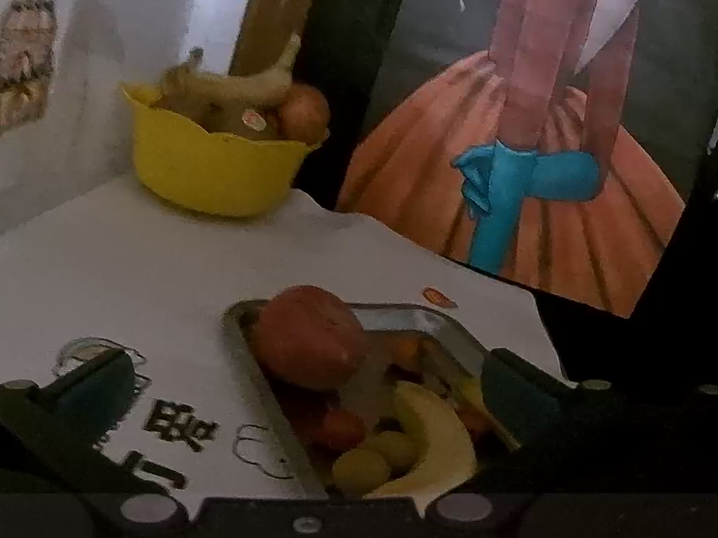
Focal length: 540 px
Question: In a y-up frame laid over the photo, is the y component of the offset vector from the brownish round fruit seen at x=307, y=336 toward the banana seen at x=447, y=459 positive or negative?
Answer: Negative

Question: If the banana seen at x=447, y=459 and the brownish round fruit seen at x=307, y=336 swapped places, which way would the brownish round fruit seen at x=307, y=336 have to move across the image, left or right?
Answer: Right

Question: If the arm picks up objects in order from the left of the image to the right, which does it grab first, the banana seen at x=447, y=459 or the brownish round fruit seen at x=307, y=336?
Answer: The brownish round fruit

